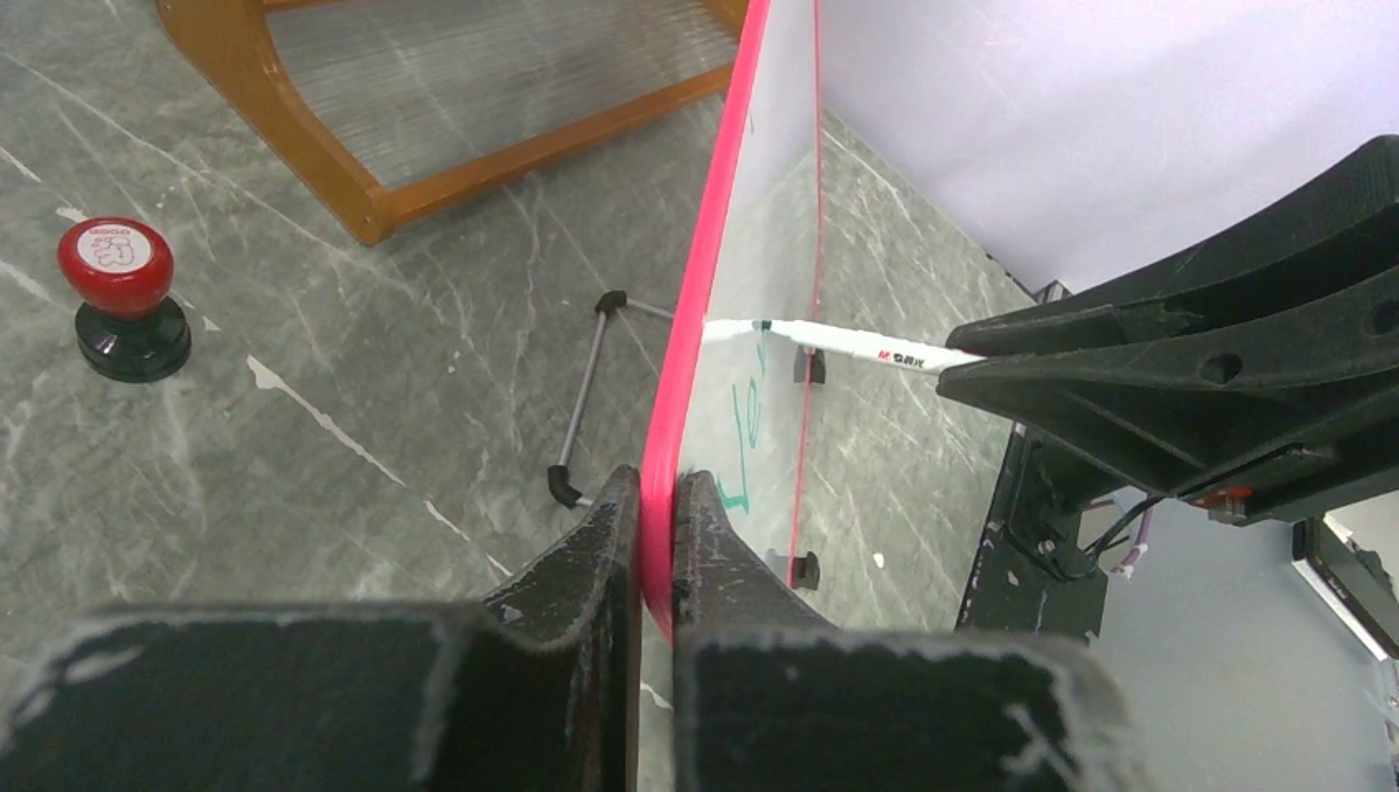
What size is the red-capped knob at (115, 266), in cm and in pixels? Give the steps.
Physical size ≈ 3.9 cm
Edges: (115, 218), (115, 315)
Apparent size = 315 - 218 = 97 px
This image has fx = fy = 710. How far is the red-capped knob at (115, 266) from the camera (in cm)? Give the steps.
Distance = focal length × physical size / apparent size = 710 × 3.9 / 97 = 28.5 cm
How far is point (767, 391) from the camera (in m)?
0.237
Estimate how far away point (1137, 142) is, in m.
0.688
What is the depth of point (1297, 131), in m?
0.623
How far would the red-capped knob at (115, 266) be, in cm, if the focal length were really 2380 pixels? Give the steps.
Distance = focal length × physical size / apparent size = 2380 × 3.9 / 97 = 95.7 cm
